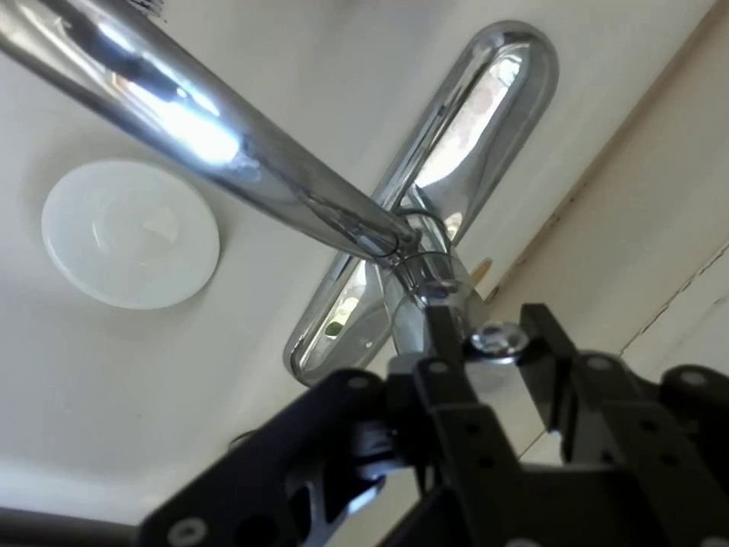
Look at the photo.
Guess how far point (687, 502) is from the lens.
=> 7.4 centimeters
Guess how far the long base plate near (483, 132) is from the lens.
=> 29.6 centimeters
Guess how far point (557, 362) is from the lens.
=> 13.2 centimeters
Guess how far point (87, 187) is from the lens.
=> 45.3 centimeters
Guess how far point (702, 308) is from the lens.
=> 27.8 centimeters
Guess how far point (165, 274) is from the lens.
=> 49.3 centimeters
